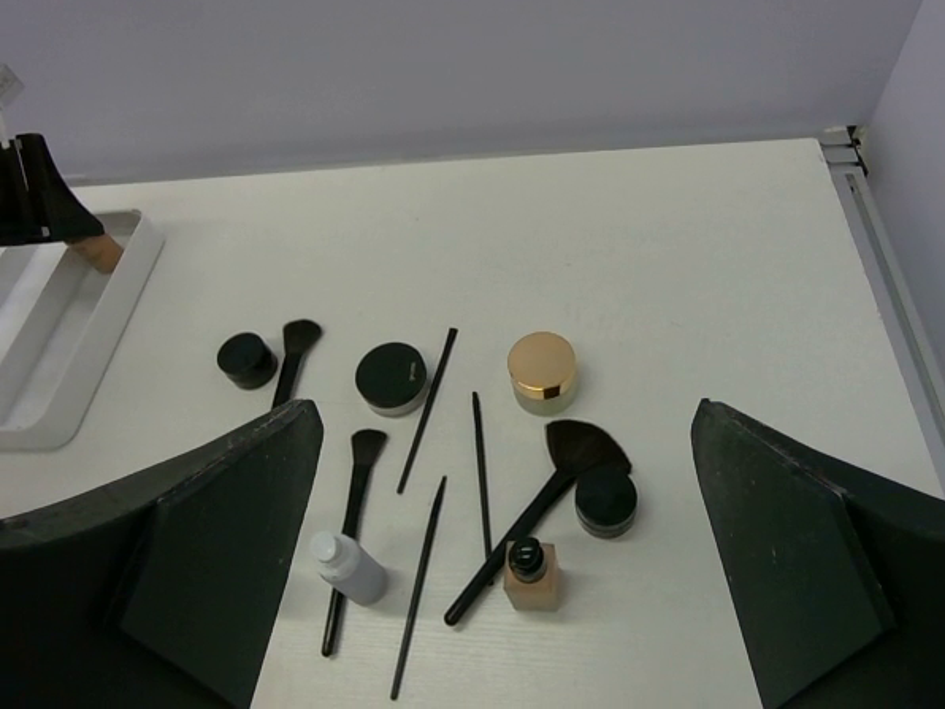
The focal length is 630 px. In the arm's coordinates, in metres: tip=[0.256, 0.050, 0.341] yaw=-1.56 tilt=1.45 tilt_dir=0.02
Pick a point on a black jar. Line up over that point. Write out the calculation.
Black jar: at (606, 503)
Spot straight below the gripper: (568, 634)
Error right in the image ≈ 0.033 m
Error up in the image ≈ 0.081 m
Image right, in the arm's axes = (cos(yaw), sin(yaw)) = (cos(-1.56), sin(-1.56)) = (0.011, -1.000)
Image up, in the arm's axes = (-sin(yaw), cos(yaw)) = (1.000, 0.011)
Move = error right * image right + error up * image up = 0.033 * (0.011, -1.000) + 0.081 * (1.000, 0.011) = (0.081, -0.032) m
New position = tip + move = (0.256, 0.050) + (0.081, -0.032) = (0.337, 0.018) m
Distance to move = sqrt(0.081^2 + (-0.032)^2) = 0.087 m
Lined up to begin with (within 0.02 m)? 0.087 >= 0.02, so no
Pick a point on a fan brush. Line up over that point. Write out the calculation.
Fan brush: at (546, 495)
Spot straight below the gripper: (568, 634)
Error right in the image ≈ -0.011 m
Error up in the image ≈ 0.096 m
Image right, in the arm's axes = (cos(yaw), sin(yaw)) = (cos(-1.56), sin(-1.56)) = (0.011, -1.000)
Image up, in the arm's axes = (-sin(yaw), cos(yaw)) = (1.000, 0.011)
Move = error right * image right + error up * image up = -0.011 * (0.011, -1.000) + 0.096 * (1.000, 0.011) = (0.096, 0.012) m
New position = tip + move = (0.256, 0.050) + (0.096, 0.012) = (0.352, 0.062) m
Distance to move = sqrt(0.096^2 + 0.012^2) = 0.097 m
Lined up to begin with (within 0.02 m)? 0.097 >= 0.02, so no
